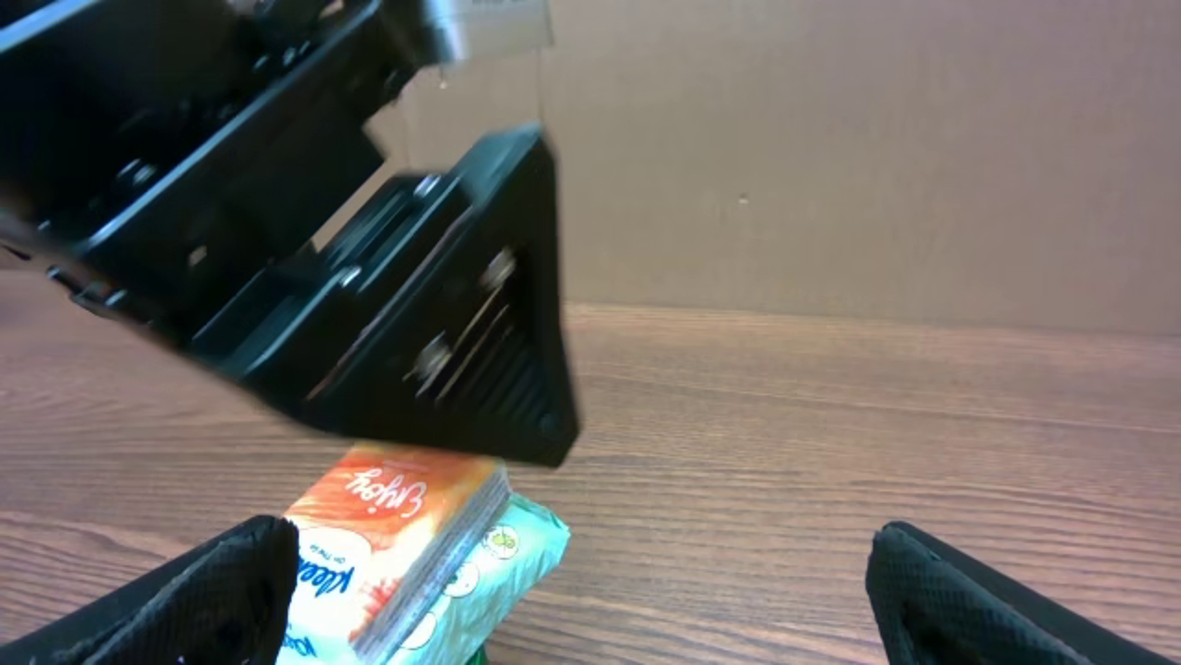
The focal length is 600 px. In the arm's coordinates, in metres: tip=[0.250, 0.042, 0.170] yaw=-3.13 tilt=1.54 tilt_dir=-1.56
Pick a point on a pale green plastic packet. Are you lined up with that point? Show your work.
Pale green plastic packet: at (513, 556)
Where the gripper would land, going straight down: below the picture
Offset right in the picture ≈ -0.024 m
Offset up in the picture ≈ 0.073 m
Picture right, in the arm's axes = (cos(yaw), sin(yaw)) = (cos(-3.13), sin(-3.13)) = (-1.000, -0.012)
Picture up, in the arm's axes = (-sin(yaw), cos(yaw)) = (0.012, -1.000)
Move = offset right × picture right + offset up × picture up = -0.024 × (-1.000, -0.012) + 0.073 × (0.012, -1.000) = (0.025, -0.073) m
Goal = tip + move = (0.250, 0.042) + (0.025, -0.073) = (0.275, -0.031) m
Distance to move = √(0.025² + (-0.073)²) = 0.077 m
Lined up (within 0.02 m)? 0.077 ≥ 0.02, so no
